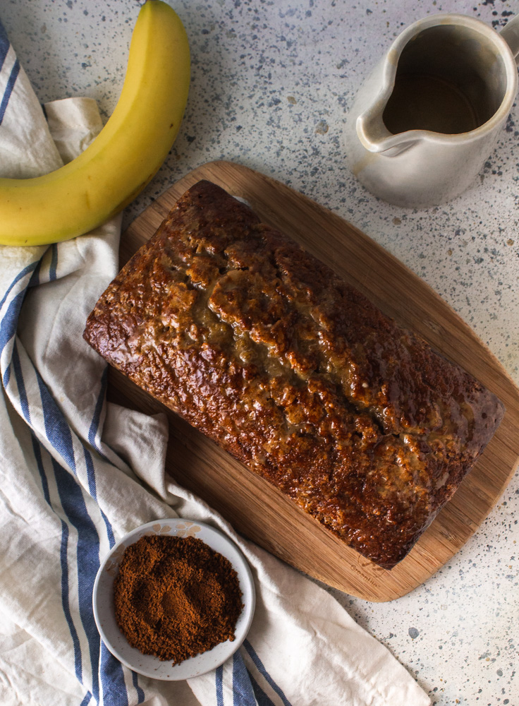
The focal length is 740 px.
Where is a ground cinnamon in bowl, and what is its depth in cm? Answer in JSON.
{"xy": [175, 596], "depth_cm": 42.5}
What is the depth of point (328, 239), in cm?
44.7
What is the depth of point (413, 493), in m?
0.378
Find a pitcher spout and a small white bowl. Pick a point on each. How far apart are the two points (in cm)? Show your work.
Pitcher spout: at (383, 135), depth: about 37.4 cm
Small white bowl: at (149, 660), depth: about 42.5 cm
Difference across the image: about 31.4 cm
Depth difference = 42.5 - 37.4 = 5.1 cm
Straight-line distance = sqrt(difference across the image^2 + depth difference^2) = sqrt(31.4^2 + 5.1^2) = 31.8 cm
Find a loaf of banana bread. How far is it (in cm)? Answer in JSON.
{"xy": [295, 373], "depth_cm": 37.6}
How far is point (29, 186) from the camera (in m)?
0.422
